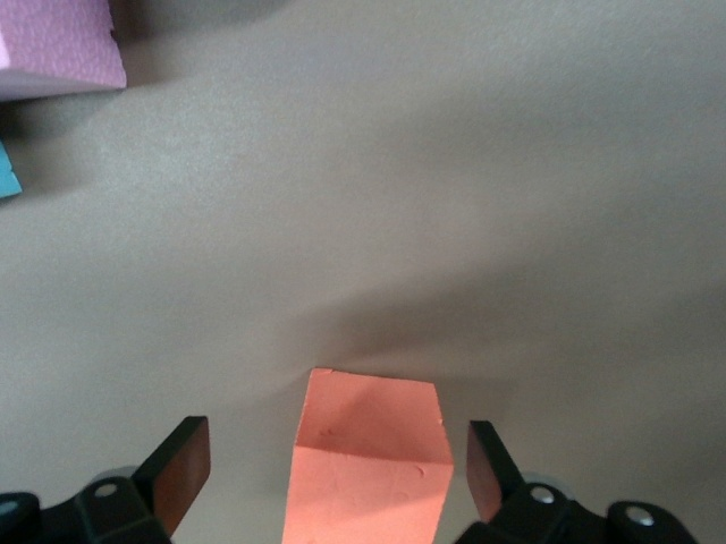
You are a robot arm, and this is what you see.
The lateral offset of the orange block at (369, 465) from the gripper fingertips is 1.1 centimetres right.
